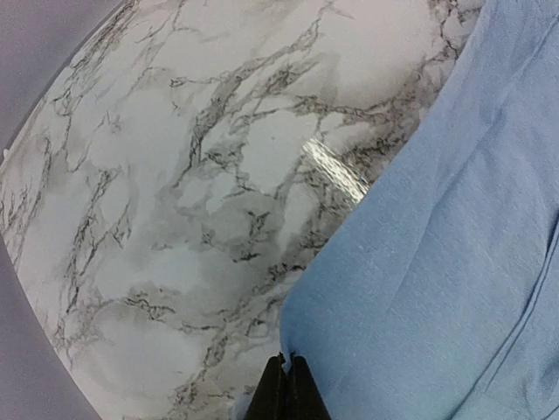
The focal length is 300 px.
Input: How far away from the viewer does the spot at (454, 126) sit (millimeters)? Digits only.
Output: 152
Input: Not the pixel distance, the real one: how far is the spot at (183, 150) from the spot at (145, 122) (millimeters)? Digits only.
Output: 45
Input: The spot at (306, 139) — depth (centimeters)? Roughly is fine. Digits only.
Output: 17
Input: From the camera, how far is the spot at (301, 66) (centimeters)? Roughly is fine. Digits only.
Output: 18
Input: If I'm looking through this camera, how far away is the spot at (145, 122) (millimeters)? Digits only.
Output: 195
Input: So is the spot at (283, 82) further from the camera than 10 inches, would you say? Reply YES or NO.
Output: NO
